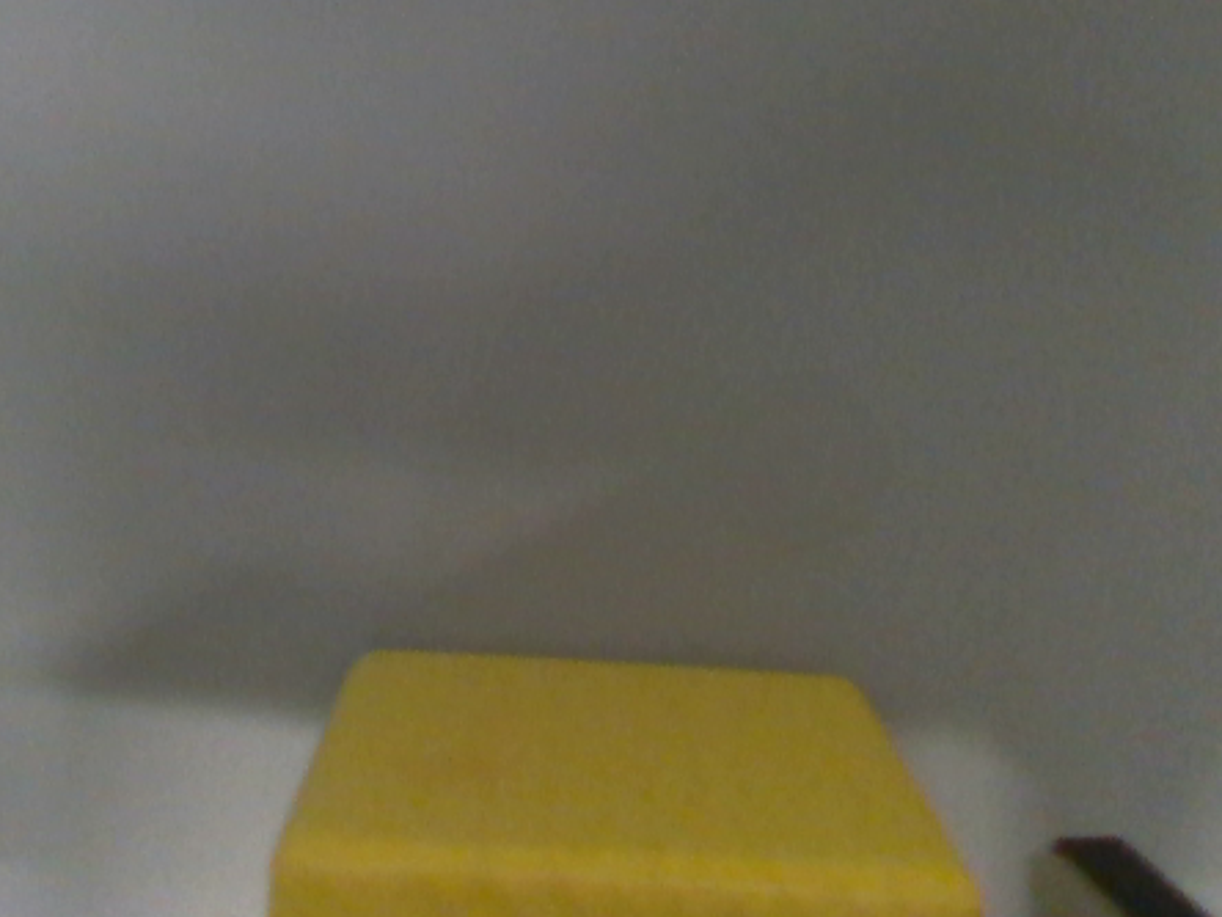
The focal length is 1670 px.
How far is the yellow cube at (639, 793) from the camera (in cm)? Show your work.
True size ≈ 4.3 cm
Edge pixels: (301, 793), (917, 793)
Size in the image = 917 - 301 = 616 px
Depth = focal length × true size / size in the image = 1670 × 4.3 / 616 = 11.7 cm
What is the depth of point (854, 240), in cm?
14.3
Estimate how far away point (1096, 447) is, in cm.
14.3
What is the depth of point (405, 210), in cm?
14.4
